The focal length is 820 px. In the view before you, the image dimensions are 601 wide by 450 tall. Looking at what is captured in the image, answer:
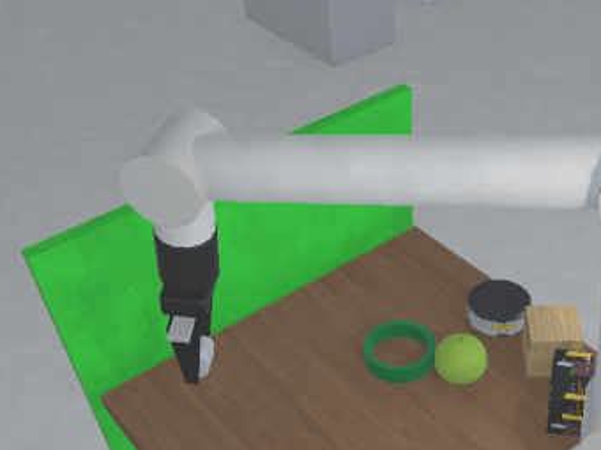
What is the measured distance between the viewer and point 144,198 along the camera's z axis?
746 millimetres

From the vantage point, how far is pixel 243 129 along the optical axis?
289.1 centimetres

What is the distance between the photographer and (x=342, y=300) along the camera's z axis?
1.16 metres

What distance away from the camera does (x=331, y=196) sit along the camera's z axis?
698mm

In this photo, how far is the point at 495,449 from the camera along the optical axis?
92.3cm
